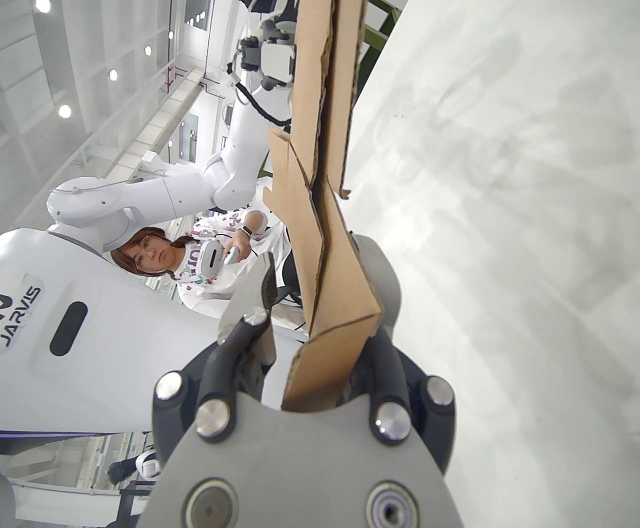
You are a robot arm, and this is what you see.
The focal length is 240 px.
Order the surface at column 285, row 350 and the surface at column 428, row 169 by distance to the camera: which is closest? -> The surface at column 428, row 169
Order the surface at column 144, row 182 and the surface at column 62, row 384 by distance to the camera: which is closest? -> The surface at column 62, row 384
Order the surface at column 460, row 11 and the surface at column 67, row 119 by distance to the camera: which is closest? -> The surface at column 460, row 11
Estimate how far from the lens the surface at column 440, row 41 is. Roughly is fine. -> 31 cm
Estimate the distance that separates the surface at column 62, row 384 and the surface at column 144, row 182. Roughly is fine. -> 37 cm
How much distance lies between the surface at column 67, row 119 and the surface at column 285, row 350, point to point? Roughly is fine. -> 606 cm
